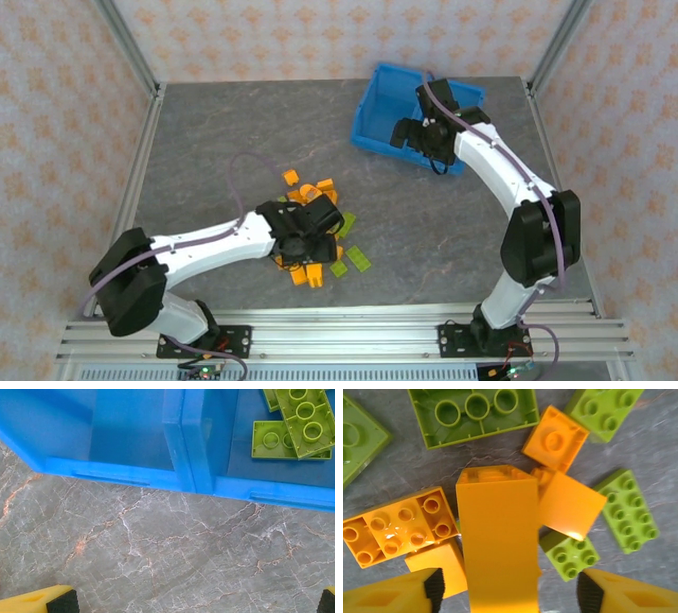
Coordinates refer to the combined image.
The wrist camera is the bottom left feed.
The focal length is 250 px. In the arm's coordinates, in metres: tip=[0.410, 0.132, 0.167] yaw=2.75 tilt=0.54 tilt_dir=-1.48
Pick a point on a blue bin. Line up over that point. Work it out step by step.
Blue bin: pixel (187, 421)
Spot straight below the gripper: (239, 544)
Gap right in the image ≈ -0.015 m
Gap up in the image ≈ 0.079 m
Image right, in the arm's axes = (cos(yaw), sin(yaw)) = (cos(2.75), sin(2.75)) = (-0.924, 0.382)
Image up, in the arm's axes = (-sin(yaw), cos(yaw)) = (-0.382, -0.924)
Move = gap right × image right + gap up × image up = -0.015 × (-0.924, 0.382) + 0.079 × (-0.382, -0.924) = (-0.016, -0.079) m
New position = tip + move = (0.410, 0.132) + (-0.016, -0.079) = (0.394, 0.053) m
Length of the move = √((-0.016)² + (-0.079)²) = 0.081 m
Already lined up (within 0.02 m)? 0.081 ≥ 0.02, so no
